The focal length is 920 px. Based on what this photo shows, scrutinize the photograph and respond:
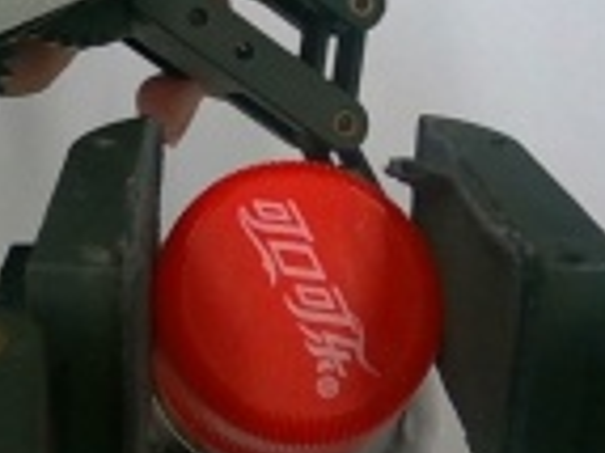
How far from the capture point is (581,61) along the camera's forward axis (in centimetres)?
33.5

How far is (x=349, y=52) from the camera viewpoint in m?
0.173

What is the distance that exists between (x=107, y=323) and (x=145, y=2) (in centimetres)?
9.2

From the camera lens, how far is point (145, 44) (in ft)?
0.535

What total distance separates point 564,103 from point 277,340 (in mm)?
262

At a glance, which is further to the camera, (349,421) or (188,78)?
(188,78)

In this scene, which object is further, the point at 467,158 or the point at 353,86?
the point at 353,86

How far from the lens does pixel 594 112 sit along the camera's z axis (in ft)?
1.079

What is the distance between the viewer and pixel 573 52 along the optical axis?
33.6 centimetres

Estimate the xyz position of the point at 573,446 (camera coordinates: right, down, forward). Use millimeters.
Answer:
(22, 18, 82)

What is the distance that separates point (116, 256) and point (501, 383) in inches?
1.37

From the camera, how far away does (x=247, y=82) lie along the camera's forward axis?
160 millimetres

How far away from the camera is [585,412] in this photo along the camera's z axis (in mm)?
81

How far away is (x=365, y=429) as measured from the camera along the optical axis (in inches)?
3.49

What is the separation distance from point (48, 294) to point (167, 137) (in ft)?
0.390

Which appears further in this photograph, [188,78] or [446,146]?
[188,78]

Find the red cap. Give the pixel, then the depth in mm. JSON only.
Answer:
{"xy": [298, 319], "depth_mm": 89}

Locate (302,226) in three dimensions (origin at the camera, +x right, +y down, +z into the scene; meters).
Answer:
(0.000, 0.000, 0.091)
